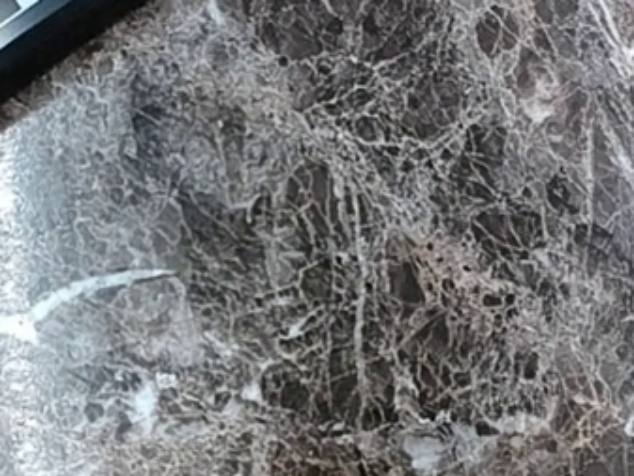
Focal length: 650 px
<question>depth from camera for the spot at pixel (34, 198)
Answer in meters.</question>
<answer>0.182</answer>
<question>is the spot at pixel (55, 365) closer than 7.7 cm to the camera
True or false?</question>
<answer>False</answer>
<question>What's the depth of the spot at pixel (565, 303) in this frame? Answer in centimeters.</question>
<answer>18.3</answer>
